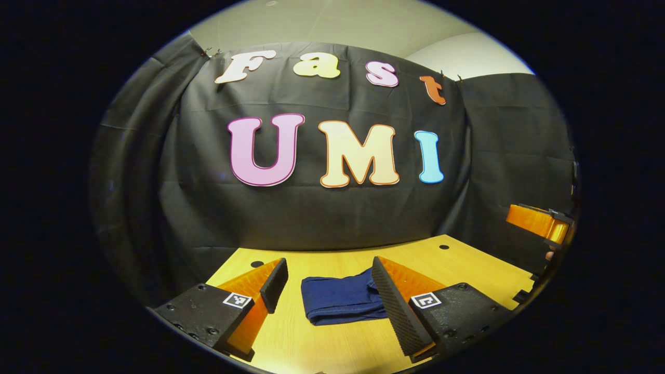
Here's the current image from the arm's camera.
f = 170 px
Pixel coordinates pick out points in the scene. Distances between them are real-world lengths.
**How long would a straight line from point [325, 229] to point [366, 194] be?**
around 8.8 inches

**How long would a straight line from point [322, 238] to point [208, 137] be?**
around 26.6 inches

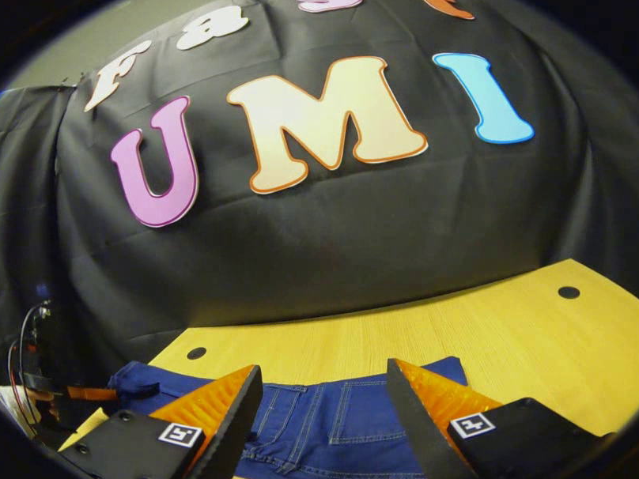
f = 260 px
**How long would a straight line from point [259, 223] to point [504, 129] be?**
around 23.9 inches

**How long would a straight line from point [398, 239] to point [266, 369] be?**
around 15.7 inches

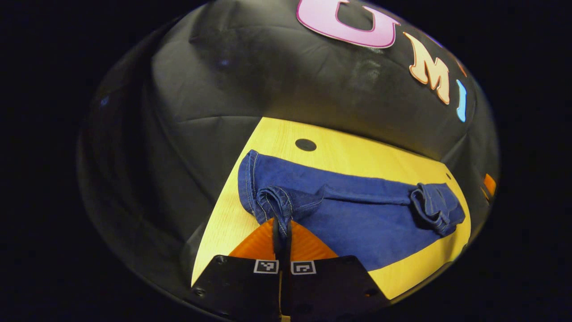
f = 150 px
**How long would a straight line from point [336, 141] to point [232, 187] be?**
around 12.0 inches

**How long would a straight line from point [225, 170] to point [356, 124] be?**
around 21.6 inches

